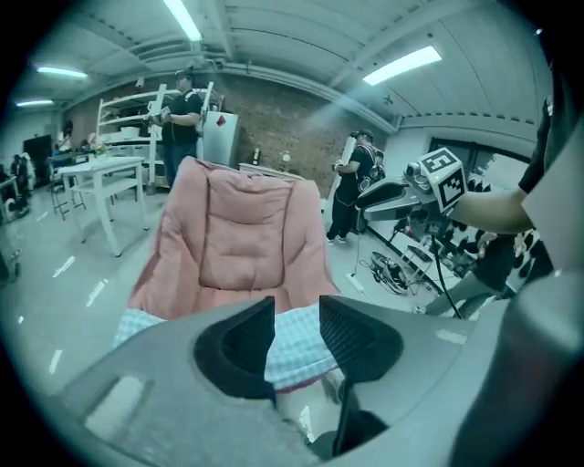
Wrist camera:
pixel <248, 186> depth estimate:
531 millimeters
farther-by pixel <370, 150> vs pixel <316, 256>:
907 millimeters
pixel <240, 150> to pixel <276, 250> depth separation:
1881 millimeters
